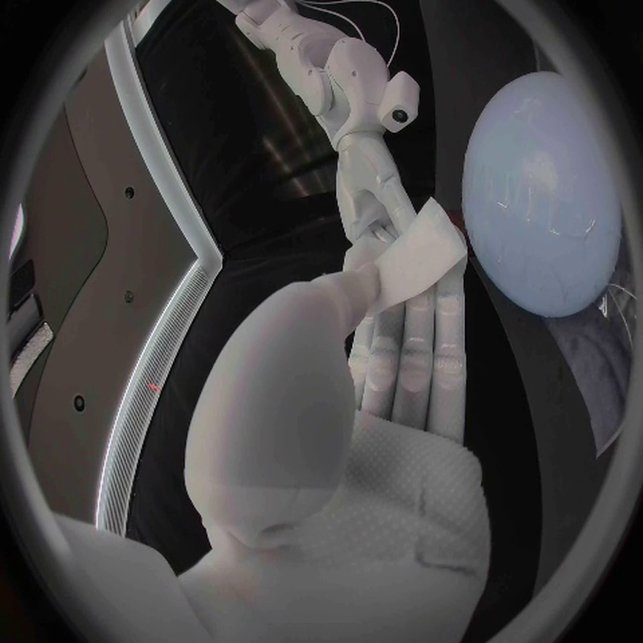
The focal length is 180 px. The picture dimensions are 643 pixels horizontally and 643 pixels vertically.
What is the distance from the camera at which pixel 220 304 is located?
1.12 meters

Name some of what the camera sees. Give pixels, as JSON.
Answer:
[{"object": "mask", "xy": [427, 253]}, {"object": "balloon", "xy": [543, 194]}]

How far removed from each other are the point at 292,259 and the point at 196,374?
0.81 m

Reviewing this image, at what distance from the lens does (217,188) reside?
107.2 centimetres

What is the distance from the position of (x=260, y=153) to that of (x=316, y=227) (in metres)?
0.54

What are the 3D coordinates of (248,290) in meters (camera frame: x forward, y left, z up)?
(1.092, 0.479, 0.168)

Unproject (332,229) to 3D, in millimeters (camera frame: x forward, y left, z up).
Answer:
(1122, -61, 488)

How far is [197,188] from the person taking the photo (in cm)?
108.5

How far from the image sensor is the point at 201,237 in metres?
1.21

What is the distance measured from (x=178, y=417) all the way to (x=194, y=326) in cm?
54.1

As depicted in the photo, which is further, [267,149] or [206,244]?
[206,244]

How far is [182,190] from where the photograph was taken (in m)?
1.01

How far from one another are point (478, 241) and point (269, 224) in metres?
1.29

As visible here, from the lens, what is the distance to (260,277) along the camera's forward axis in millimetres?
1112

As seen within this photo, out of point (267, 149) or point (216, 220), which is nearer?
point (267, 149)

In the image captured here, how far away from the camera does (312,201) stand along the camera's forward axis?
3.430 ft

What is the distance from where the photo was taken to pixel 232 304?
1.07 metres
